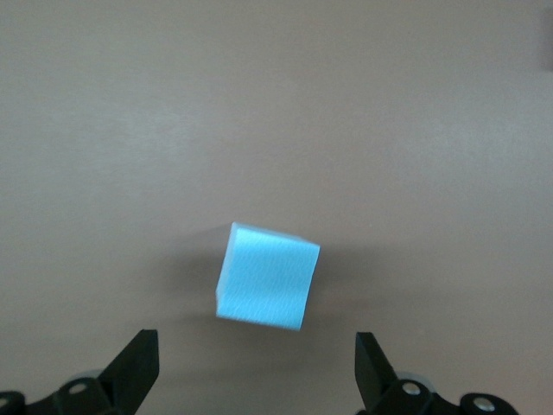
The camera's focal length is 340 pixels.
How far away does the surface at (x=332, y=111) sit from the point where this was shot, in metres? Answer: approximately 0.278 metres
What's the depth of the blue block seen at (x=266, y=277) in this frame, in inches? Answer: approximately 8.4 inches
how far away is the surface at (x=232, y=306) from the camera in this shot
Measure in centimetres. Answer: approximately 21.0 centimetres
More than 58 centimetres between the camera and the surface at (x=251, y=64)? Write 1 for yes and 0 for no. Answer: 0
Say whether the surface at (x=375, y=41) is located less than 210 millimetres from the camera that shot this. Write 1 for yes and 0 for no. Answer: 0
